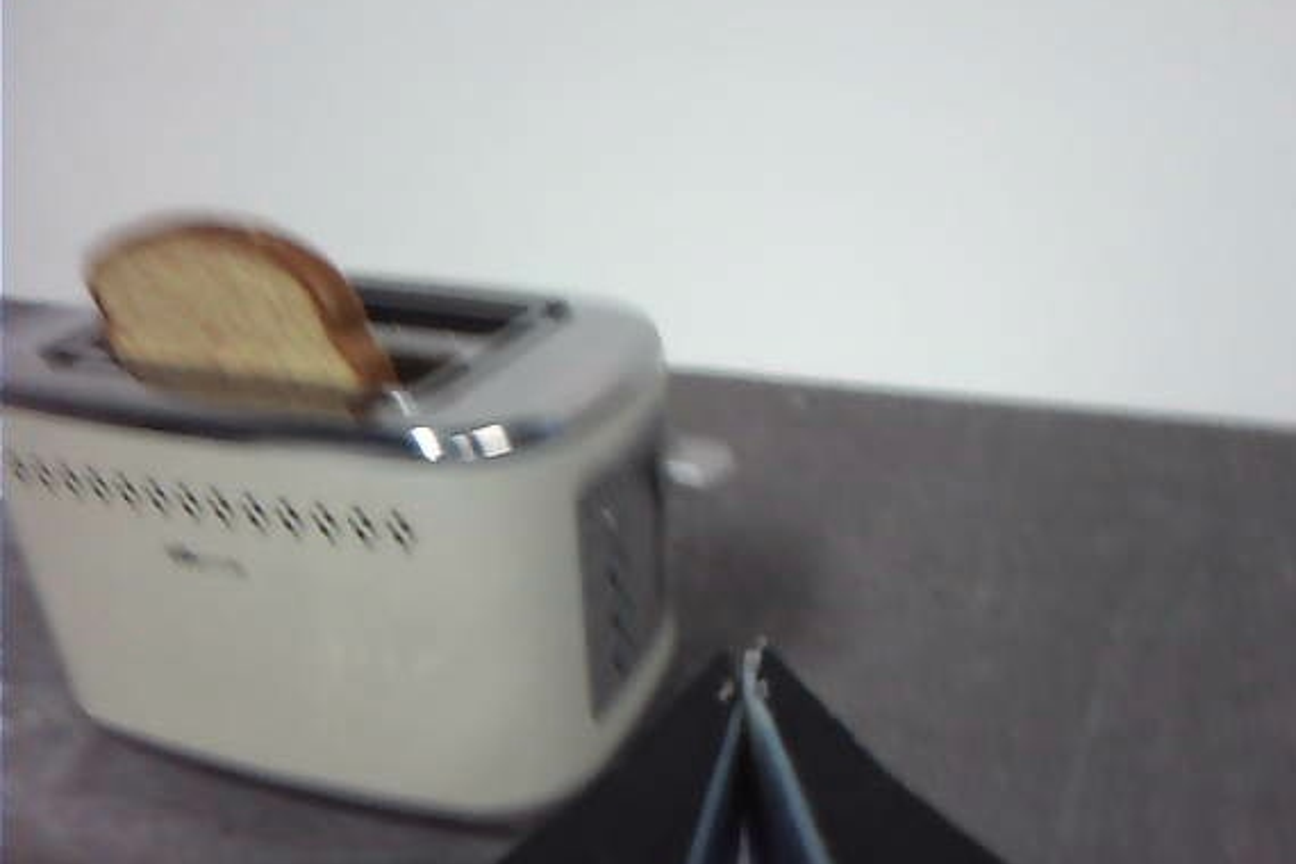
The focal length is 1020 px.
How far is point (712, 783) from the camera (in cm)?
9.5
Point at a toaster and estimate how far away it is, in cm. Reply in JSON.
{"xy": [396, 596], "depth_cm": 34.2}
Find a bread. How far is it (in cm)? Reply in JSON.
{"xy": [205, 301], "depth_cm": 34.6}
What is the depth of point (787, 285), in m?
0.795
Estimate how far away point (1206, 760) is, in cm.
44.3
